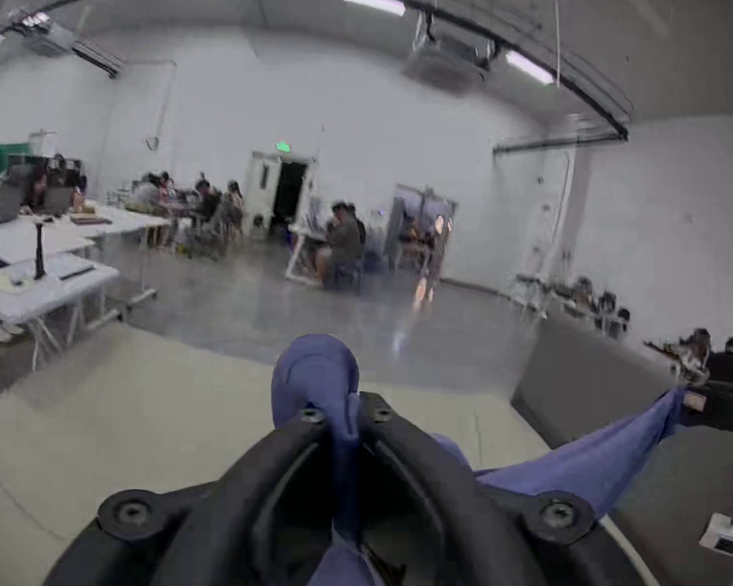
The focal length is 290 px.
Input: how far apart point 155,56 and point 110,117
A: 23 ft B: 7 ft C: 12 ft D: 4 ft
Output: B: 7 ft
Input: I need the actual distance from point 397,291 to point 483,77, not the on-screen one.
A: 21 ft B: 34 ft C: 55 ft D: 13 ft
Output: D: 13 ft
Input: Point 416,357 and point 373,133: distance?
A: 12 ft B: 18 ft
Output: B: 18 ft
Input: What's the depth of point 577,125 in this frame?
A: 9 ft B: 18 ft
Output: B: 18 ft
